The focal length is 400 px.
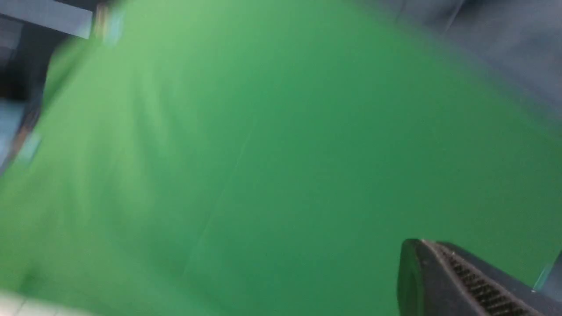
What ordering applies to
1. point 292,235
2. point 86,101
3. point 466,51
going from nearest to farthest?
point 86,101 → point 292,235 → point 466,51

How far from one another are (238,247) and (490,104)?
1.768ft

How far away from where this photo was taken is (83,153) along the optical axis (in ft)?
2.05

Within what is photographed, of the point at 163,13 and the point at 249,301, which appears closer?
the point at 163,13

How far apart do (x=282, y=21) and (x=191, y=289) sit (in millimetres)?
483

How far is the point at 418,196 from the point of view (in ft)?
2.43

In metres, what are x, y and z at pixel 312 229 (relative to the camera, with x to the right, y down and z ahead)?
(0.055, 0.120, 0.718)

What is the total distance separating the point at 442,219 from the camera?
0.76 m

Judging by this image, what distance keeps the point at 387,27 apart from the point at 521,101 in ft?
1.01

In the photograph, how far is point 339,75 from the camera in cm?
69.7

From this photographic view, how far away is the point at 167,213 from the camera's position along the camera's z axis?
0.66m

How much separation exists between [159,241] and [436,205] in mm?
505

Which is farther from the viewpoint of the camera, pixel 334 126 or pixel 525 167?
pixel 525 167

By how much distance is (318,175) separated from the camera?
0.70 meters

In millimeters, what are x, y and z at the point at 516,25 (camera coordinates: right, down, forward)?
(507, -297, 860)

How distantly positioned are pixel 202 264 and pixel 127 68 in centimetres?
34.8

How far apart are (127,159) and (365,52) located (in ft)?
1.46

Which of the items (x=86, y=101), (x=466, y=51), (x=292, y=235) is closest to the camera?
(x=86, y=101)

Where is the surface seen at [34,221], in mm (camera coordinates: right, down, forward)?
(-382, 90, 613)

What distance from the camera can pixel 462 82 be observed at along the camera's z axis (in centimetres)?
73.9

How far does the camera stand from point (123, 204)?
25.36 inches

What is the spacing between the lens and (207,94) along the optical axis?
654 mm

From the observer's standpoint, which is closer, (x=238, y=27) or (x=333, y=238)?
(x=238, y=27)
